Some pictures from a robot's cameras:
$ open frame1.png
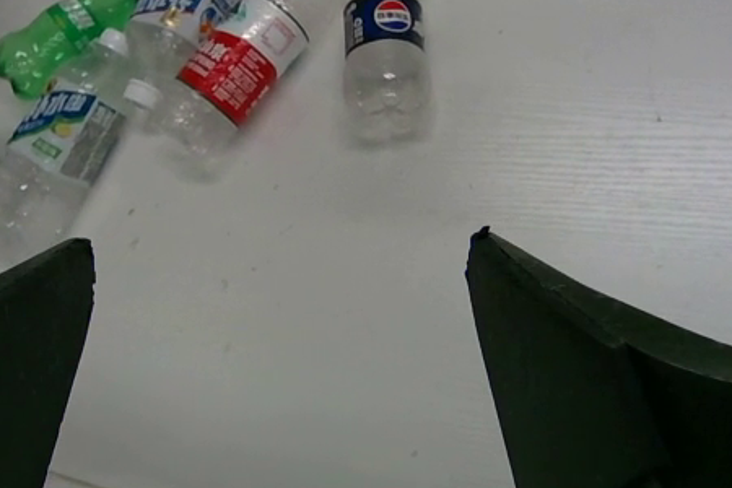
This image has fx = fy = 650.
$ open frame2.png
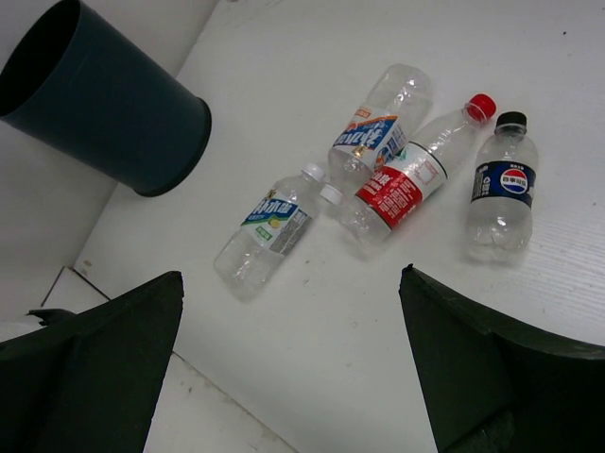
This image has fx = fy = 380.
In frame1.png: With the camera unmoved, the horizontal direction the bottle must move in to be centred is right.
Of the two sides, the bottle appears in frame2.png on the right.
